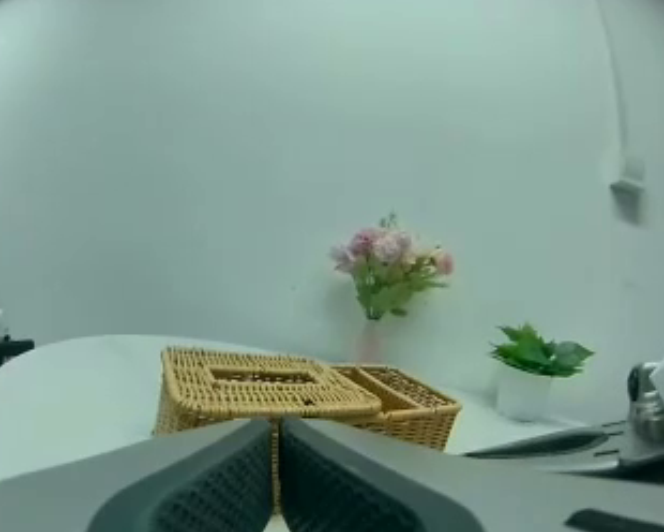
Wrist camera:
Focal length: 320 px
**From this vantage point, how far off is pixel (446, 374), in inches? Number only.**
29

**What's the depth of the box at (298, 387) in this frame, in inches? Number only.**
11

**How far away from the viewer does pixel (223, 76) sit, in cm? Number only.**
81

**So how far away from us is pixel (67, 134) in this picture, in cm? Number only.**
86

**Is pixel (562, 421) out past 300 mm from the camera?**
Yes

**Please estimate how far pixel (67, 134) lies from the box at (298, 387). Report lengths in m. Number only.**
1.21

